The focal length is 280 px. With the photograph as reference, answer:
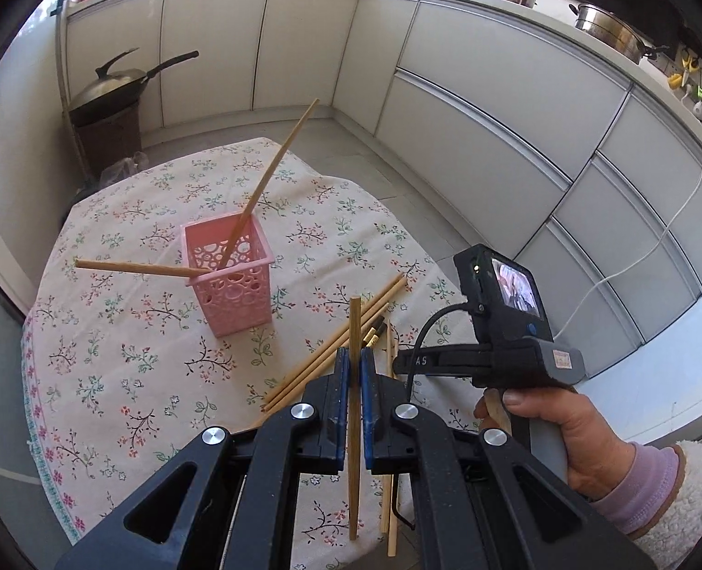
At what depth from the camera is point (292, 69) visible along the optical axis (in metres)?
0.957

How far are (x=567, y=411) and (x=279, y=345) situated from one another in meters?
0.266

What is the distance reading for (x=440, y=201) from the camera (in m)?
0.931

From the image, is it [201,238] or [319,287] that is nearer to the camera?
[201,238]

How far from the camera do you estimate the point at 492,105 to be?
23.12 inches

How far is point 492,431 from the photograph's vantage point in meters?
0.066

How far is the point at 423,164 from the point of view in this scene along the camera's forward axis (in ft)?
2.950

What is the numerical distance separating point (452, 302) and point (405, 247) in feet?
0.358

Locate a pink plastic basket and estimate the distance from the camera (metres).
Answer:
(233, 281), 0.219 metres

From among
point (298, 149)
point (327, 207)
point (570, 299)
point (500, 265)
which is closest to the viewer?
point (500, 265)

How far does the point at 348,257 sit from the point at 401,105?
0.801 metres

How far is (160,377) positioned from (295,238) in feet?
0.821

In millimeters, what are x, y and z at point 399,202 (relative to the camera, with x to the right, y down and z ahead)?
(167, -290, 952)

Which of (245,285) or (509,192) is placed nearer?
(245,285)

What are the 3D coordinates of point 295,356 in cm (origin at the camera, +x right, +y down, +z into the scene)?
(-5.8, 7.4, 28.6)

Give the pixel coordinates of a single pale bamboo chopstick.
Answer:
(354, 400)

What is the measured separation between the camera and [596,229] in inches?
18.50

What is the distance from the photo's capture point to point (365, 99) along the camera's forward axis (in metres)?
1.008

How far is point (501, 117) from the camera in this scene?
1.918 ft
